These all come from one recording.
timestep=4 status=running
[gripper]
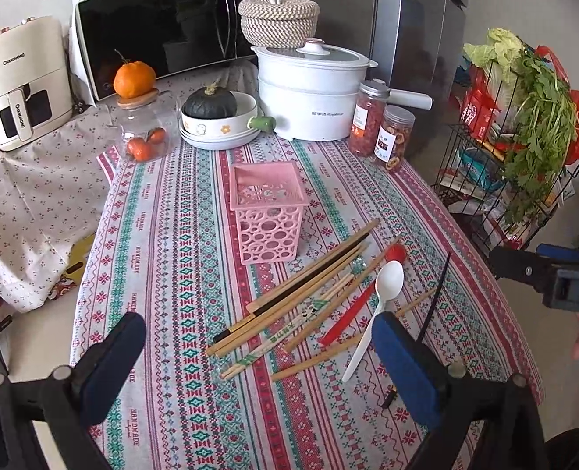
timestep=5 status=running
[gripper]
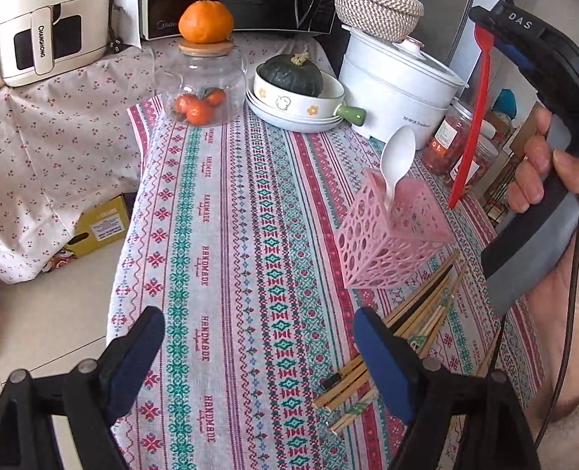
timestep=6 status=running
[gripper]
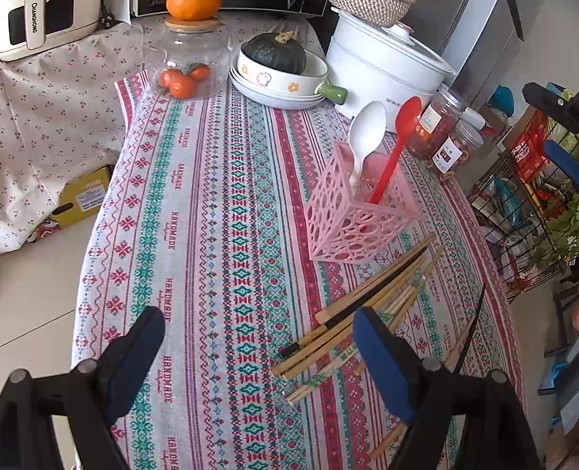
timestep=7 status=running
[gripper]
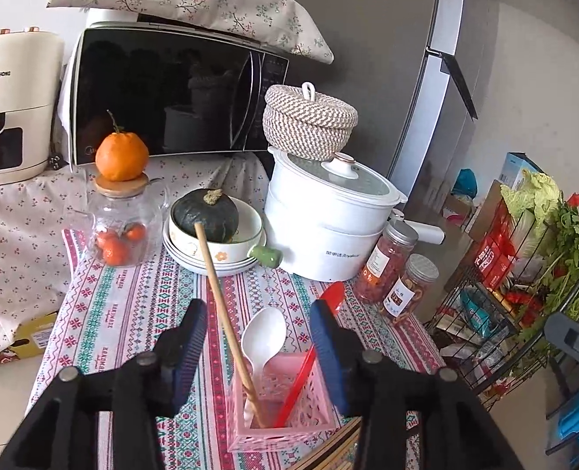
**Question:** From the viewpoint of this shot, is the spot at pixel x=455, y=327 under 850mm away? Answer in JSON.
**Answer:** {"estimate": true}

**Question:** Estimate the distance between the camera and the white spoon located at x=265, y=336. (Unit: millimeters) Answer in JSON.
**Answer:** {"estimate_mm": 200}

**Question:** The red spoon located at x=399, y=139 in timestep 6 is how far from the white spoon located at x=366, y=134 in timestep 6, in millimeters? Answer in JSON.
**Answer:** {"estimate_mm": 40}

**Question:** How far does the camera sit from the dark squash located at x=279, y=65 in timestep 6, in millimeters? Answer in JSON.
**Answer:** {"estimate_mm": 339}

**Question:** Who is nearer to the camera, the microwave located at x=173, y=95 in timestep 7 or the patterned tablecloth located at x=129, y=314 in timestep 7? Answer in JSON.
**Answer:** {"estimate": "patterned tablecloth"}

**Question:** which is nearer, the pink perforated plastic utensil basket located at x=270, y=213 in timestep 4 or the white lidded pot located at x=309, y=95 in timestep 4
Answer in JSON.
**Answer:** {"estimate": "pink perforated plastic utensil basket"}

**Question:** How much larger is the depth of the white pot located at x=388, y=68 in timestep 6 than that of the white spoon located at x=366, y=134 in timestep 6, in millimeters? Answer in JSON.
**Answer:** {"estimate_mm": 119}

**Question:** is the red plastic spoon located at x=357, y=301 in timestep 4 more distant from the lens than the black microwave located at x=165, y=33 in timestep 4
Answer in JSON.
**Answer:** {"estimate": false}

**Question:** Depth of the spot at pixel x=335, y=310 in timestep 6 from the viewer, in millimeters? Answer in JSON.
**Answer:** {"estimate_mm": 249}

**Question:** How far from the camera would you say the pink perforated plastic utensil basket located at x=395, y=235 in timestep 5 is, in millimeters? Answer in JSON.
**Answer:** {"estimate_mm": 189}

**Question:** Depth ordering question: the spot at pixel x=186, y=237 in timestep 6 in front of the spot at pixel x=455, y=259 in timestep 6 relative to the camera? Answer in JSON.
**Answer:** {"estimate": true}

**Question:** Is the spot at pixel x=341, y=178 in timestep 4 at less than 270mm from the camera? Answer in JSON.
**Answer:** {"estimate": false}

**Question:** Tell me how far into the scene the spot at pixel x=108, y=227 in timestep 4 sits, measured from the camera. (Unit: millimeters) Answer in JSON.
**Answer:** {"estimate_mm": 338}

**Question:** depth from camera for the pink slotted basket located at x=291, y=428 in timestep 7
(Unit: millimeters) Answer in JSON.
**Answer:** {"estimate_mm": 158}

